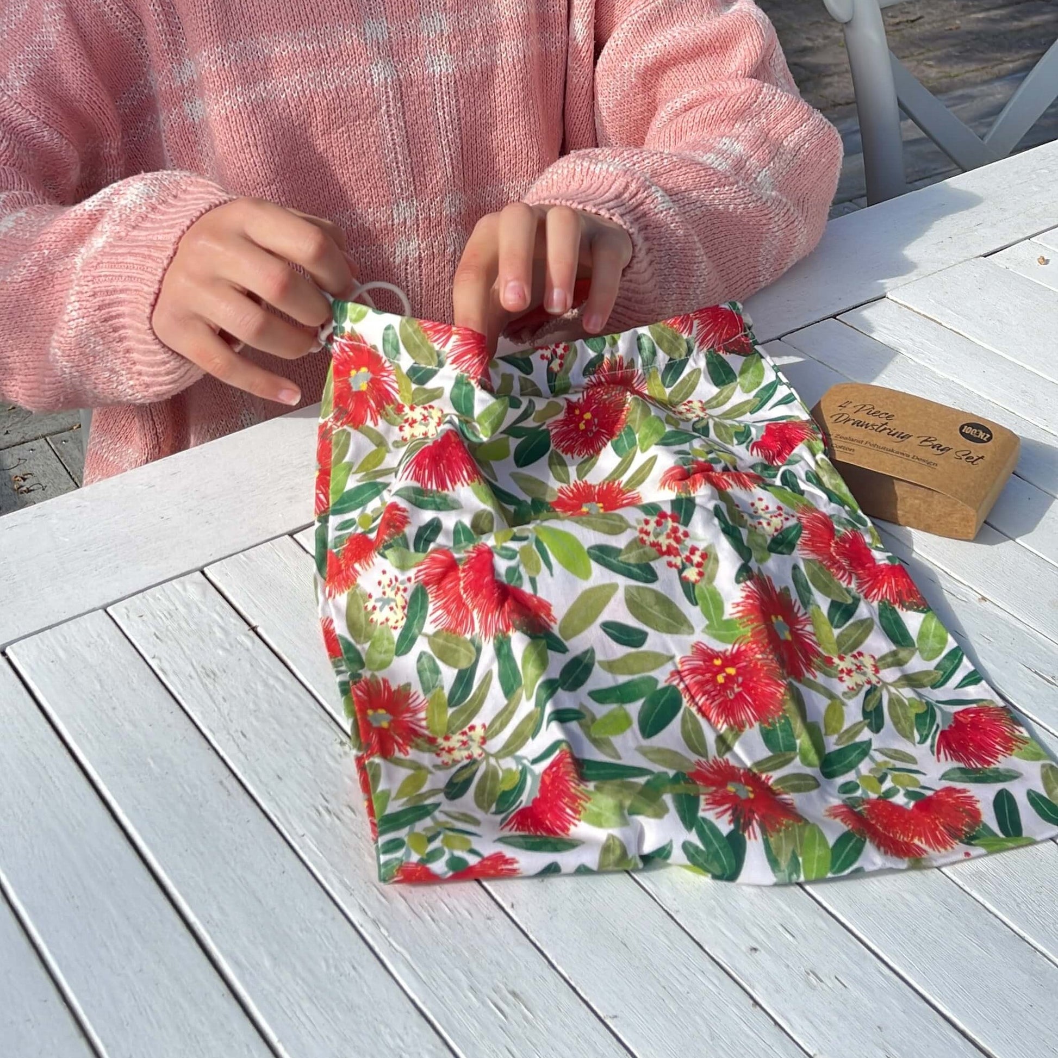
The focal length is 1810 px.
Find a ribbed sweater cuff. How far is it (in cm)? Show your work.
Position in the image: (144, 282)
Endpoints: (134, 399), (169, 173)
Span in pixels = √((169 − 134)² + (399 − 173)²) = 229 px
True span ≈ 10.5 cm
Depth = focal length × true span ÷ span in pixels = 1810 × 10.5 ÷ 229 = 83.0 cm
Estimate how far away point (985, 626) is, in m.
0.74
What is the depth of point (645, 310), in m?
0.91
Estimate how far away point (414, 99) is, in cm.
99.5
